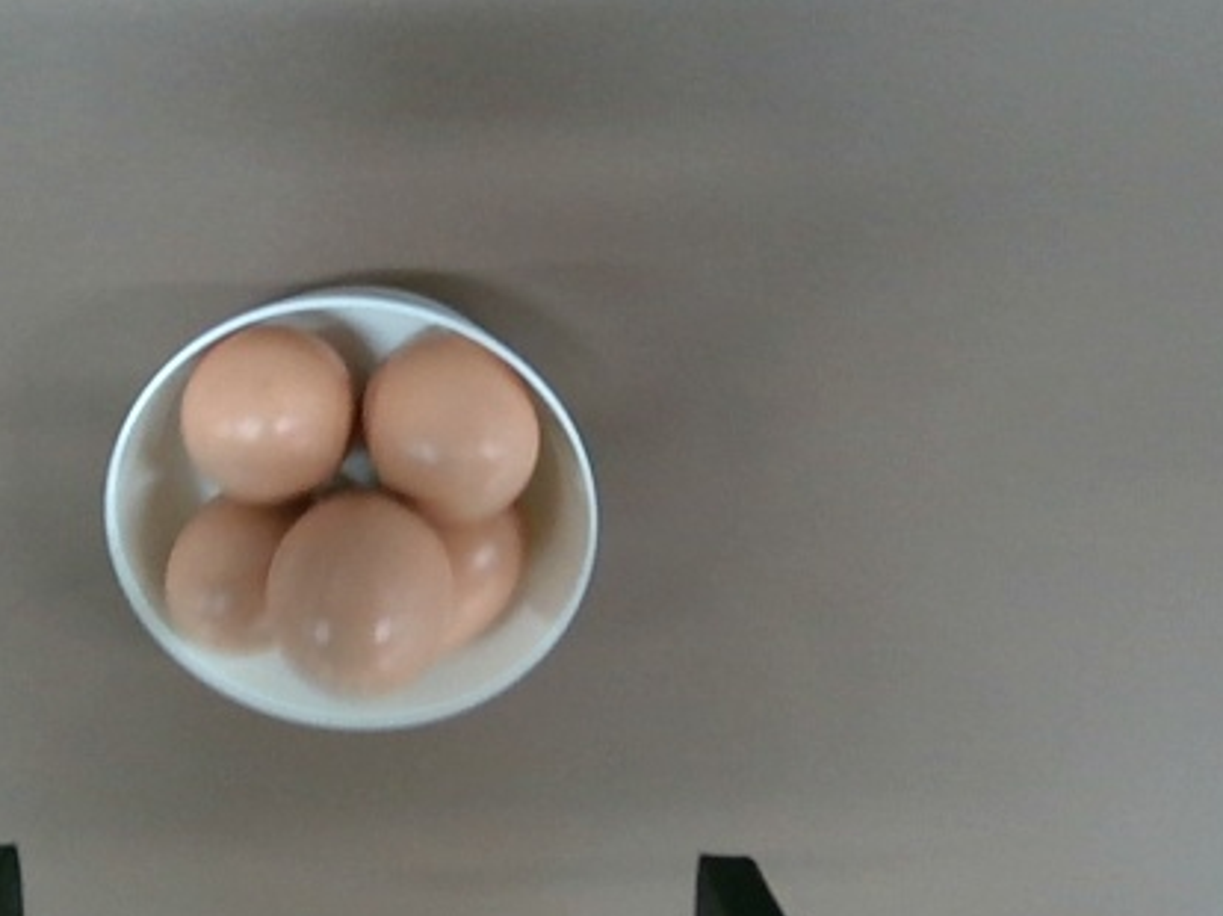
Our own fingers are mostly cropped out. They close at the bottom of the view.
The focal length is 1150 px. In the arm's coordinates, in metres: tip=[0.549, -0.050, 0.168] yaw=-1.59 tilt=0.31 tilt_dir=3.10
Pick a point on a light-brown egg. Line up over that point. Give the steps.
Light-brown egg: at (453, 435)
Where the gripper would land: (394, 518)
Gap right in the picture ≈ 0.014 m
Gap up in the picture ≈ 0.019 m
Picture right, in the arm's axes = (cos(yaw), sin(yaw)) = (cos(-1.59), sin(-1.59)) = (-0.019, -1.000)
Picture up, in the arm's axes = (-sin(yaw), cos(yaw)) = (1.000, -0.019)
Move = gap right * picture right + gap up * picture up = 0.014 * (-0.019, -1.000) + 0.019 * (1.000, -0.019) = (0.019, -0.014) m
Target = tip + move = (0.549, -0.050) + (0.019, -0.014) = (0.568, -0.064) m
Length of the move = sqrt(0.019^2 + (-0.014)^2) = 0.024 m
Lined up before the move (within 0.02 m)? 0.024 >= 0.02, so no
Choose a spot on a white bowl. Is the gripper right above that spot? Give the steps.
White bowl: at (152, 494)
Where the gripper would land: (394, 518)
Gap right in the picture ≈ -0.063 m
Gap up in the picture ≈ -0.005 m, ignoring height (the point only appears above the landing spot because of the viewpoint)
Picture right, in the arm's axes = (cos(yaw), sin(yaw)) = (cos(-1.59), sin(-1.59)) = (-0.019, -1.000)
Picture up, in the arm's axes = (-sin(yaw), cos(yaw)) = (1.000, -0.019)
Move = gap right * picture right + gap up * picture up = -0.063 * (-0.019, -1.000) + (-0.005) * (1.000, -0.019) = (-0.004, 0.063) m
Target = tip + move = (0.549, -0.050) + (-0.004, 0.063) = (0.545, 0.013) m
Length of the move = sqrt((-0.004)^2 + 0.063^2) = 0.063 m
Lined up (within 0.02 m)? 0.063 >= 0.02, so no
